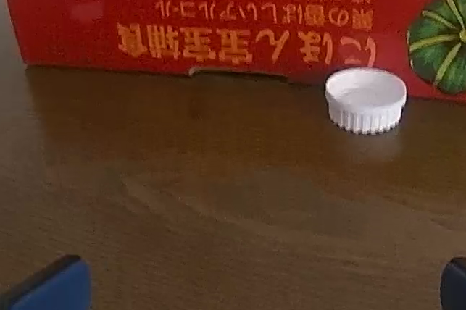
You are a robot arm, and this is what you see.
Operator: Say someone nudges the jar lid straight toward the middle of the picture. Would it slide left or right?
Robot: left
Operator: When the jar lid is dragged toward the photo's centre, which side of it trails, left or right?
Robot: right
